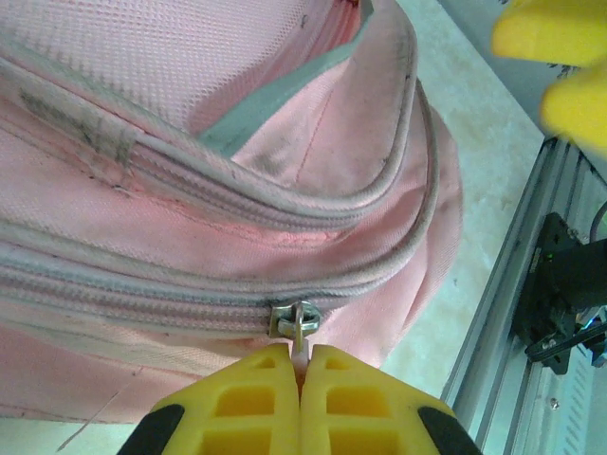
Input: What is the distance between the camera and the student bag at (190, 237)? In cm, please.
Output: approximately 8.8 cm
Input: Measure the student bag at (190, 237) to the spot at (73, 247), straight line. In cm, please.
Output: approximately 2.4 cm
Input: If I'm looking through this camera, how far away is the spot at (430, 51)? In cm, please.
Output: approximately 45.8 cm
Input: I want to know how far the spot at (580, 109) is from the camera. In cm, please.
Output: approximately 11.9 cm
